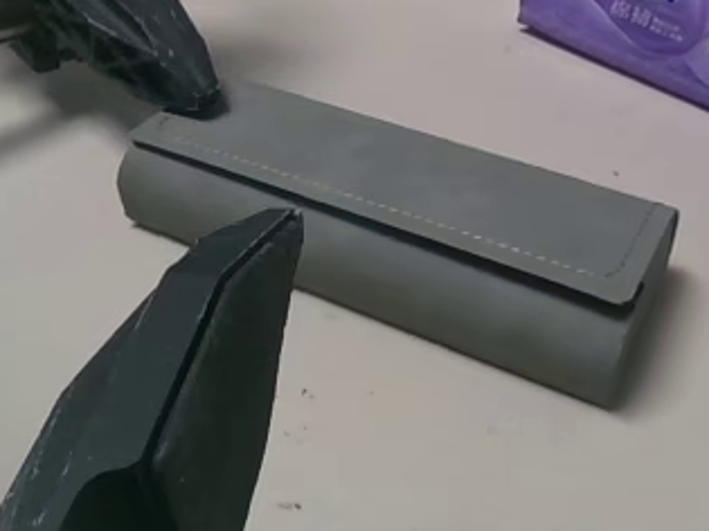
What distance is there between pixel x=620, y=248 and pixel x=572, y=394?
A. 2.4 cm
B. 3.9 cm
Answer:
B.
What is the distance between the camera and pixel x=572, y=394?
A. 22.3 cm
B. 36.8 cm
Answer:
A.
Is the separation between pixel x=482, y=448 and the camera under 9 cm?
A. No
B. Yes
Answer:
A.
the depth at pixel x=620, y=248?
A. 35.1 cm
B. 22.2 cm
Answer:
B.
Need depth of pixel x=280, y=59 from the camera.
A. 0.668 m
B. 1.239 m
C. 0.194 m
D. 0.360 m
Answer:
D.
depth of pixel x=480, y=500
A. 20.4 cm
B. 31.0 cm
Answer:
A.
